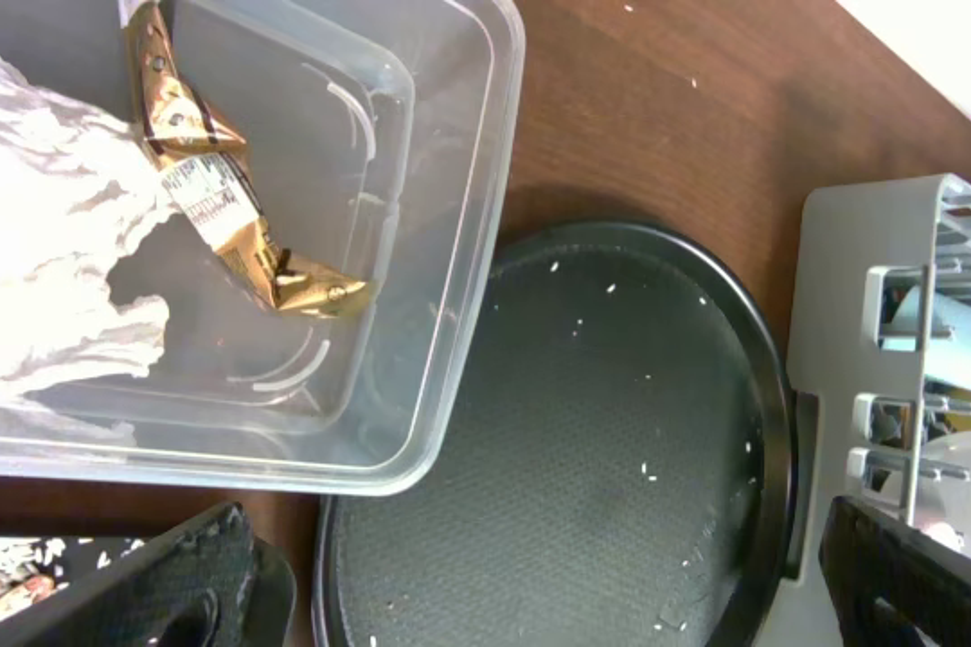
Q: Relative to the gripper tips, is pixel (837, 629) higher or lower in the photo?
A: Lower
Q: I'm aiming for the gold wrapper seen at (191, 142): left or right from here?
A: Left
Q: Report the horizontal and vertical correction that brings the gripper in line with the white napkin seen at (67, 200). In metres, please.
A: 0.166 m to the left, 0.022 m up
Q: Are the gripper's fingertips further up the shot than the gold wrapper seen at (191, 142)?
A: No
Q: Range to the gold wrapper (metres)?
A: 0.216 m
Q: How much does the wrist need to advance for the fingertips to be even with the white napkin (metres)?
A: 0.130 m
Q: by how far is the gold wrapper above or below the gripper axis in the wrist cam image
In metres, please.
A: 0.038 m up
